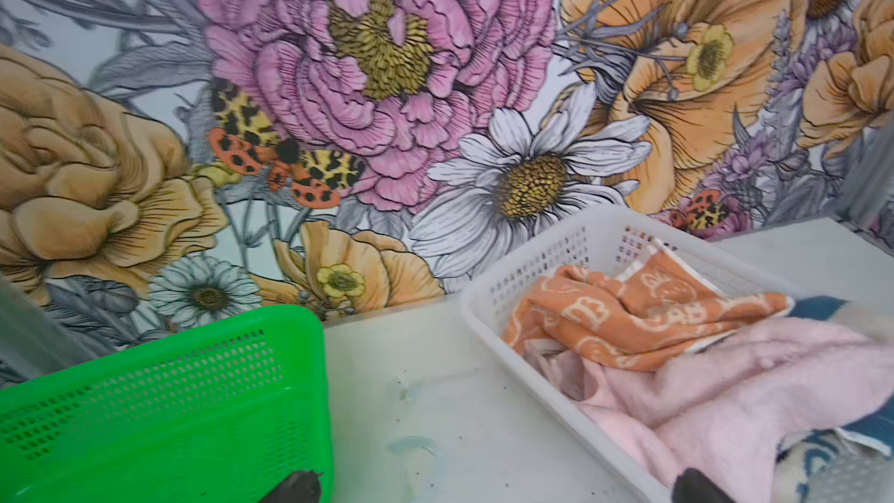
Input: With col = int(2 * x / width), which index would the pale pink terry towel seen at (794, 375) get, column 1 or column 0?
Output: Column 1
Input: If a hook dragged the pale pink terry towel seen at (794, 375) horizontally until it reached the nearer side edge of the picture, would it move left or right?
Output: Right
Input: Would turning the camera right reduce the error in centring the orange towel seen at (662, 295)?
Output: Yes
